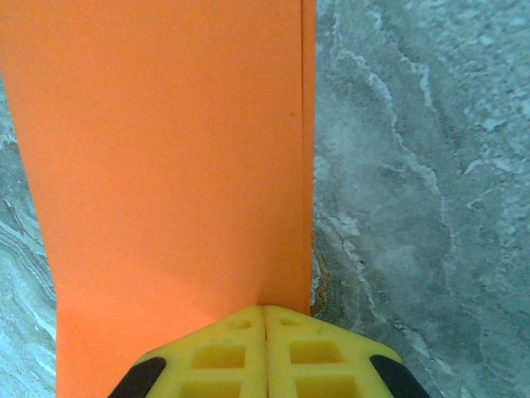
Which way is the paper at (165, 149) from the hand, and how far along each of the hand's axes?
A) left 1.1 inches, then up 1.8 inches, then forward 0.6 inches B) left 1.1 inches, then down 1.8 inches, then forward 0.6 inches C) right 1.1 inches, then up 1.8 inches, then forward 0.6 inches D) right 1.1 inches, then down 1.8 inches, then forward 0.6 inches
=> A)
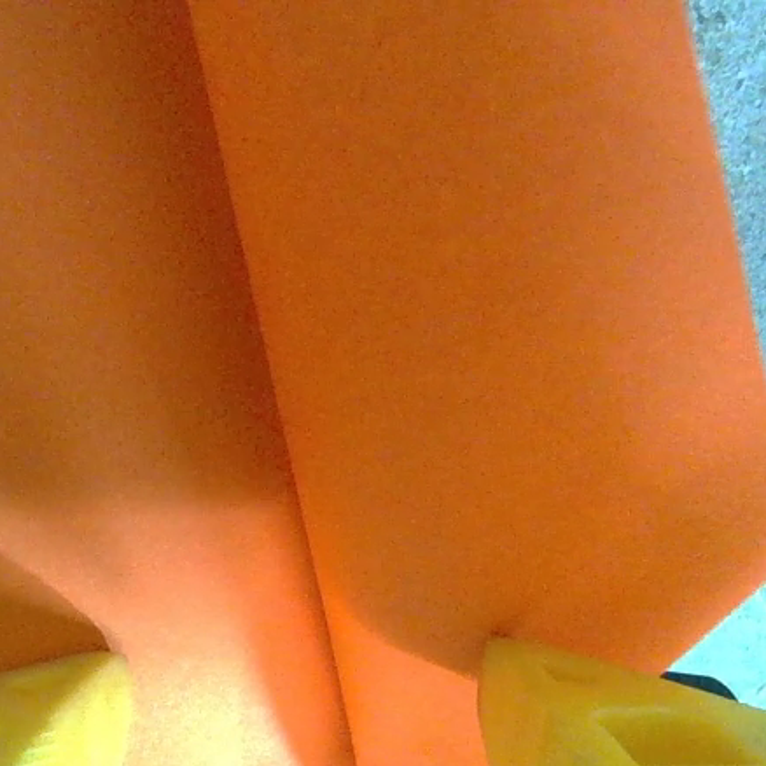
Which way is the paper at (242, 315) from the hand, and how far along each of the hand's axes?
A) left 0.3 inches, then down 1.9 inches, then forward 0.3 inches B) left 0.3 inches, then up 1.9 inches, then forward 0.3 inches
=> B)
